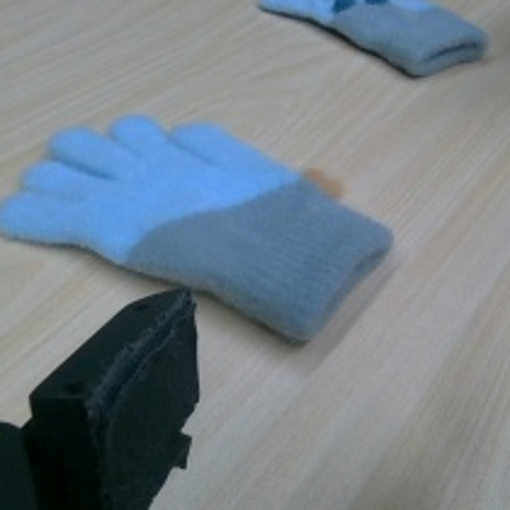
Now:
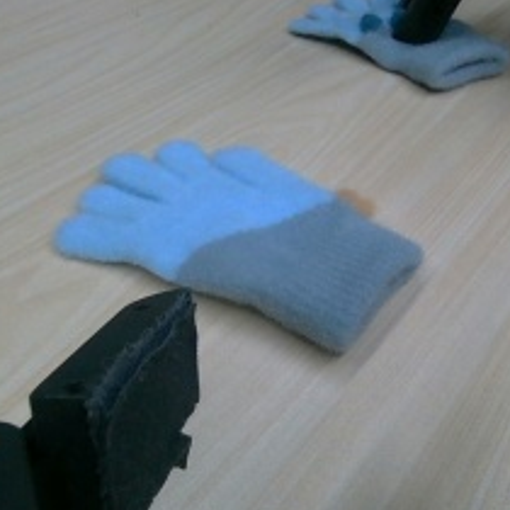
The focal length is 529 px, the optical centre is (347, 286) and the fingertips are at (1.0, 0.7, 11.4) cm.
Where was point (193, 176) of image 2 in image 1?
[148, 153]
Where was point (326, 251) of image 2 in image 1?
[290, 234]
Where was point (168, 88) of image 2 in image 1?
[126, 60]
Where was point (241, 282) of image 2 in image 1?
[198, 267]
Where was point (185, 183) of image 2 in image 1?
[140, 160]
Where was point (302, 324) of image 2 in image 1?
[263, 311]
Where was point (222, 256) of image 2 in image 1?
[177, 238]
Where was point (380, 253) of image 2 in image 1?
[347, 237]
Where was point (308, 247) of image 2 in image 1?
[271, 230]
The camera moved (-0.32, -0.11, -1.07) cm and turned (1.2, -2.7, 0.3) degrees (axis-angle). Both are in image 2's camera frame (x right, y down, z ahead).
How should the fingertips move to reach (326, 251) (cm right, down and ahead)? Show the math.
Match in image 1: (290, 234)
Lens distortion: small
Without the rotation = (290, 234) rotated by (-1.2, 2.7, -0.3) degrees = (315, 246)
Parallax in x = 315 - 326 = -11 px
Pixels from centre = 315 - 347 = -32 px
Depth = (focal length × move right - pixels from centre × move ahead) / parallax = (529 × (-0.32) - (-32) × (-1.07)) / (-11) = (-169.28 - 34.24) / (-11) = -203.52 / (-11) = 18.5 cm
Right of the camera = (x - centre x) × depth / focal length = (326 - 347) × 18.5 / 529 = -0.7 cm
Down from the camera = (y - centre y) × depth / focal length = (251 - 286) × 18.5 / 529 = -1.2 cm
Offset = (right, down, depth) - fingertips = (-0.7, -1.2, 18.5) - (1.0, 0.7, 11.4) = (-1.7, -1.9, 7.1) cm
Between the fingers? no
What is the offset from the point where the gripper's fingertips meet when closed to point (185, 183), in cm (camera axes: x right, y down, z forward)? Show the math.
Match in image 1: (140, 160)
Lens distortion: small
Without the rotation = (140, 160) rotated by (-1.2, 2.7, -0.3) degrees = (169, 175)
Parallax in x = 169 - 185 = -16 px
Pixels from centre = 169 - 347 = -178 px
Depth = (focal length × move right - pixels from centre × move ahead) / parallax = (529 × (-0.32) - (-178) × (-1.07)) / (-16) = (-169.28 - 190.46) / (-16) = -359.74 / (-16) = 22.5 cm
Right of the camera = (x - centre x) × depth / focal length = (185 - 347) × 22.5 / 529 = -6.9 cm
Down from the camera = (y - centre y) × depth / focal length = (183 - 286) × 22.5 / 529 = -4.4 cm
Offset = (right, down, depth) - fingertips = (-6.9, -4.4, 22.5) - (1.0, 0.7, 11.4) = (-7.9, -5.1, 11.1) cm
Between the fingers? no
